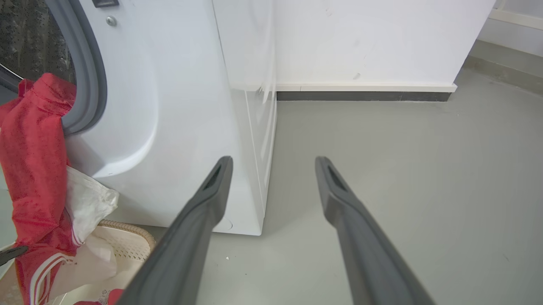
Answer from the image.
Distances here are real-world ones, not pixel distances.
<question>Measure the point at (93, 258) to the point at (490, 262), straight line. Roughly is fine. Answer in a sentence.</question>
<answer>In the real scene, the point at (93, 258) and the point at (490, 262) are separated by 821 millimetres, point to point.</answer>
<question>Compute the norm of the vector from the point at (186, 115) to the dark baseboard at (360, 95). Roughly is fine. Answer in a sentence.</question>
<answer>Measured in 3D, the distance from the point at (186, 115) to the dark baseboard at (360, 95) is 774 millimetres.</answer>
